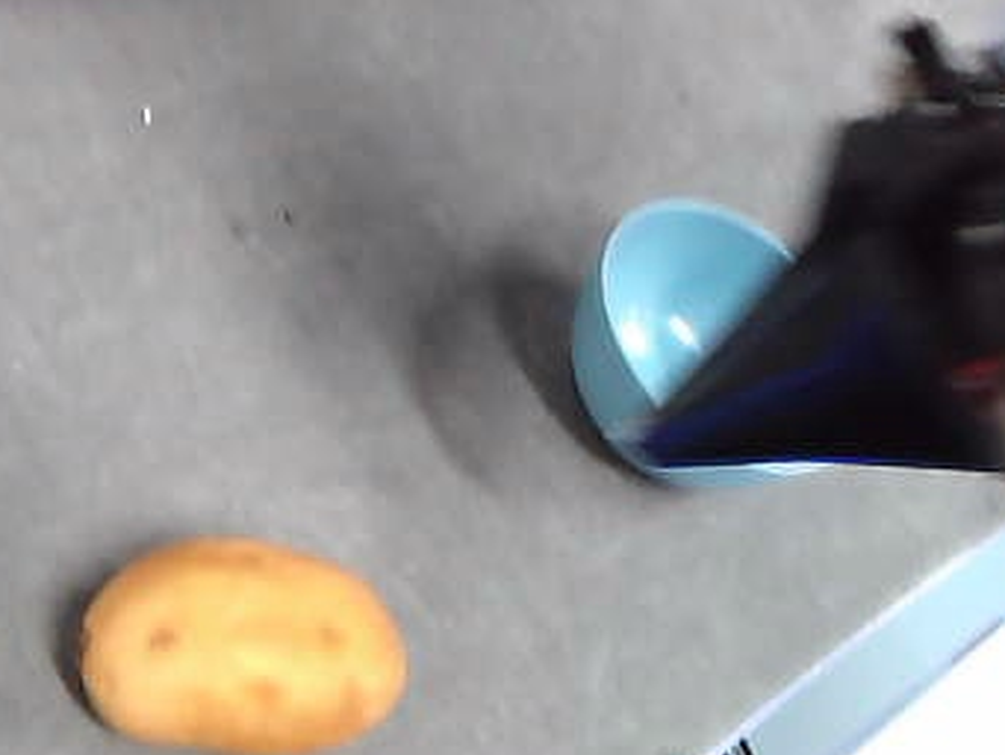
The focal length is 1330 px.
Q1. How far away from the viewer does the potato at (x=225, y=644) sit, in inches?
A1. 15.0in

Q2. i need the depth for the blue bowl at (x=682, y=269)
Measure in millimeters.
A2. 553mm

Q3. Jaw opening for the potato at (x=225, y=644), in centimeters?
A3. 6.5cm

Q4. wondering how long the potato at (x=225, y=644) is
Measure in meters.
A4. 0.098m

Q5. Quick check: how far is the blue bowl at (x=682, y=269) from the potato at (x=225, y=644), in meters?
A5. 0.282m

